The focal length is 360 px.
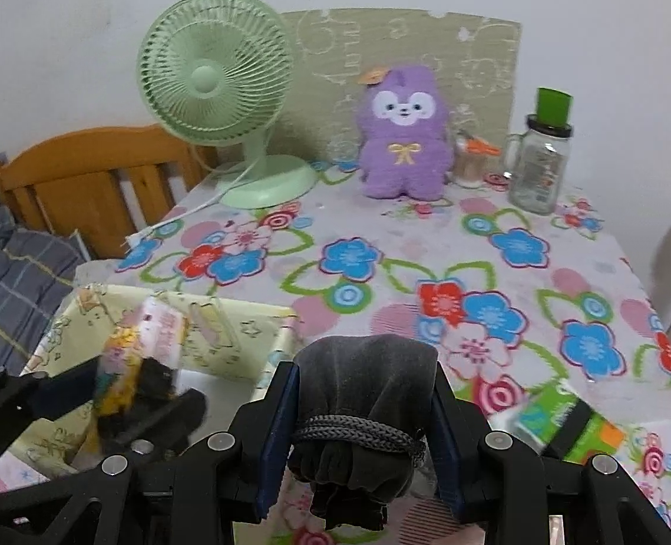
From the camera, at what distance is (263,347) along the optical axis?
24.7 centimetres

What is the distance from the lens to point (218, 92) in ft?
1.271

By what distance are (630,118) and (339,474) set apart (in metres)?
0.735

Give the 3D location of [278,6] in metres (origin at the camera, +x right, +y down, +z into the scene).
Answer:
(-0.104, -0.451, 0.490)

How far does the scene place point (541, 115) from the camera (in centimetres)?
41.1

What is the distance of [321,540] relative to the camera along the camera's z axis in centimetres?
19.3

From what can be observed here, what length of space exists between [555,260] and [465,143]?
233 millimetres

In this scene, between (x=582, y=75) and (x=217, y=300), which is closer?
(x=217, y=300)

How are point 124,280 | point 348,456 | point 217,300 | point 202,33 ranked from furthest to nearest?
point 124,280
point 202,33
point 217,300
point 348,456

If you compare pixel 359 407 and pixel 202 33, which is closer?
pixel 359 407

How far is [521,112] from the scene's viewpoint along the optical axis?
52.3cm

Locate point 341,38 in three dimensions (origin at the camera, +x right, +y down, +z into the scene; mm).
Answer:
(4, -389, 514)

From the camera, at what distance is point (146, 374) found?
13.0 cm

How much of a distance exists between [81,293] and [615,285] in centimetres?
57.2

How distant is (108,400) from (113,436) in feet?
0.060

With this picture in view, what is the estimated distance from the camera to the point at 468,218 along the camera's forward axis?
1.577 feet

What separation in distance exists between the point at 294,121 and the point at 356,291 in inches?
15.74

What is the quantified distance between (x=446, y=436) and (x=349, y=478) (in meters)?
0.028

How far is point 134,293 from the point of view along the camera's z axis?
0.825ft

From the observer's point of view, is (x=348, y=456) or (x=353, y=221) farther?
(x=353, y=221)

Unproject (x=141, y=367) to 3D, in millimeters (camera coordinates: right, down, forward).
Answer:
(-80, 38, 130)

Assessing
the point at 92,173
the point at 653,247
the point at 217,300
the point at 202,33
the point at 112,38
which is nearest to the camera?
the point at 217,300

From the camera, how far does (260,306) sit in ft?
0.759
